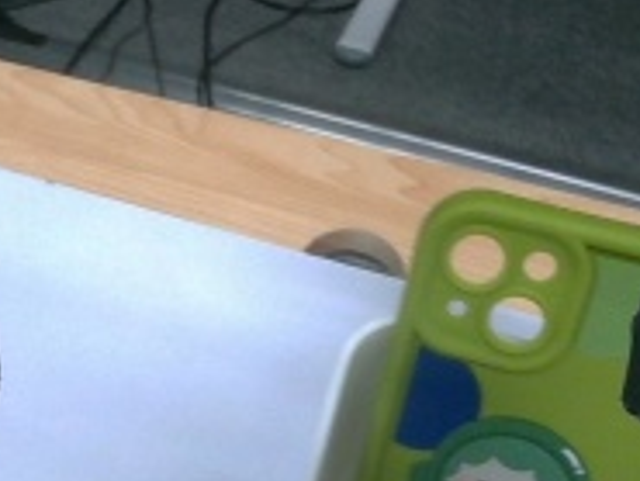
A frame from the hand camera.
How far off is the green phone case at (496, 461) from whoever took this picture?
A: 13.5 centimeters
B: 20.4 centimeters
B: 20.4 centimeters
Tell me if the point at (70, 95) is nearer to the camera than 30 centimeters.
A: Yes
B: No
B: No
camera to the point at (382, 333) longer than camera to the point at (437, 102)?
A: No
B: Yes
A: No
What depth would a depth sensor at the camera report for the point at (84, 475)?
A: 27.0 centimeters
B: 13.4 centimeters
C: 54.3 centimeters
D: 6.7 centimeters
A: 27.0 centimeters
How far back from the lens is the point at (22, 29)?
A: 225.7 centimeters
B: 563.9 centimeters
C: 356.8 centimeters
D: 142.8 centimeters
D: 142.8 centimeters
